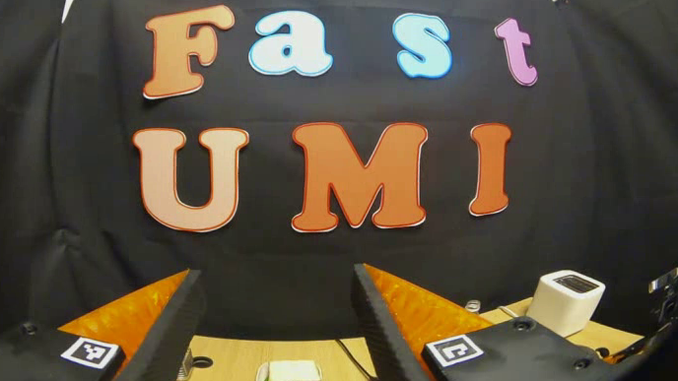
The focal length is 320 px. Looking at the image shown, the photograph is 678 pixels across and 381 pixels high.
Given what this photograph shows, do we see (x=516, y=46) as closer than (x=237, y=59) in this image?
No

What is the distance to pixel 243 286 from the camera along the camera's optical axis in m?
0.766

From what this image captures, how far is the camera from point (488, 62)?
2.663ft

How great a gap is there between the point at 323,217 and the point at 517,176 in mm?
578

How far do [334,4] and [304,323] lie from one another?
1014 mm

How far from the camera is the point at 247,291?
2.523 feet

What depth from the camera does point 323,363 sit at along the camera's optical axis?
658 mm

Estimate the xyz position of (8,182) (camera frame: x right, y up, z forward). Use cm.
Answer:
(-74.6, -3.5, 42.9)

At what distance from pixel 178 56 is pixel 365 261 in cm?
78.8

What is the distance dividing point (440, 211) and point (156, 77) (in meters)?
0.860

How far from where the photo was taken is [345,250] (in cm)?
78.0

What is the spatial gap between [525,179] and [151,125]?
106.9 cm

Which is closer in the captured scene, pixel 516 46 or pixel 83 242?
pixel 83 242

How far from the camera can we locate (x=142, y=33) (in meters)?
0.666

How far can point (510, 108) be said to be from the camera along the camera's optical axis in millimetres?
822

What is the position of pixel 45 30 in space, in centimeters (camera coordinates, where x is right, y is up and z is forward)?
(-79.9, 47.2, 47.0)

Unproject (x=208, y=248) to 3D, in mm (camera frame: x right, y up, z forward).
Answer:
(-319, -179, 741)

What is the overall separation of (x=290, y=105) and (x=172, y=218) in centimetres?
44.1

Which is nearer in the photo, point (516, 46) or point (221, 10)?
point (221, 10)

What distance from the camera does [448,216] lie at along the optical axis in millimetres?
806

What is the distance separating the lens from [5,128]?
40.2 centimetres
